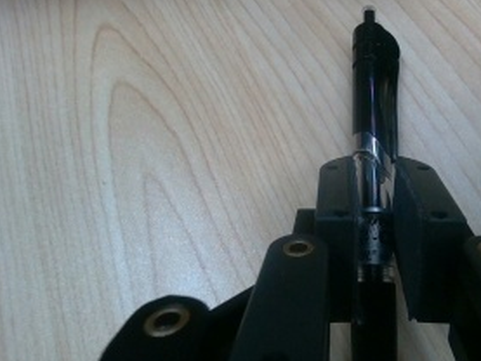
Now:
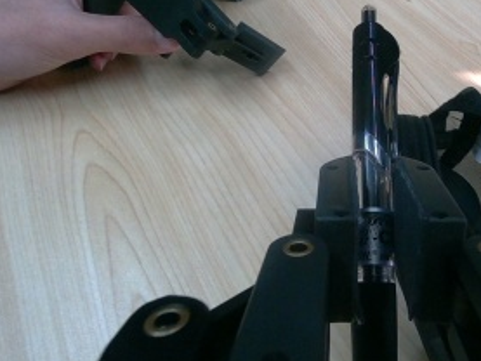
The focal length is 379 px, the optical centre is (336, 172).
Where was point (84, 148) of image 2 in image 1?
[109, 54]
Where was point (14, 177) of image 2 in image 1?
[3, 98]
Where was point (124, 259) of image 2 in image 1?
[175, 256]
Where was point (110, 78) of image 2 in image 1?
out of view
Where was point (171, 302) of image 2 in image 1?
on the gripper
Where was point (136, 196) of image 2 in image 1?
[193, 143]
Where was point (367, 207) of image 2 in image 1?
moved
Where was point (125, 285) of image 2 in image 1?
hidden
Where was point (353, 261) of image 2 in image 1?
on the gripper
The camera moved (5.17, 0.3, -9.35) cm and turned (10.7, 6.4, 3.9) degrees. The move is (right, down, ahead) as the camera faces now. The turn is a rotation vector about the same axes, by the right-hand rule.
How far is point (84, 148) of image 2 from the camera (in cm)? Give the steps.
Match in image 1: (109, 54)
Lens distortion: small
With the camera's turn undone = (109, 54) rotated by (-10.7, -6.4, -3.9) degrees = (52, 140)
Shift in x = 52 - 84 = -32 px
Pixels from centre = 52 - 336 = -284 px
Depth = (focal length * move right - pixels from centre * move ahead) / shift = (379 * 5.17 - (-284) * (-9.35)) / (-32) = (1959.43 - 2655.4) / (-32) = -695.97 / (-32) = 21.7 cm
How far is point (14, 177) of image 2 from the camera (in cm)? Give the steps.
Match in image 1: (3, 98)
Lens distortion: small
With the camera's turn undone = (3, 98) rotated by (-10.7, -6.4, -3.9) degrees = (-77, 192)
Shift in x = -77 - 14 = -91 px
Pixels from centre = -77 - 336 = -413 px
Depth = (focal length * move right - pixels from centre * move ahead) / shift = (379 * 5.17 - (-413) * (-9.35)) / (-91) = (1959.43 - 3861.55) / (-91) = -1902.12 / (-91) = 20.9 cm
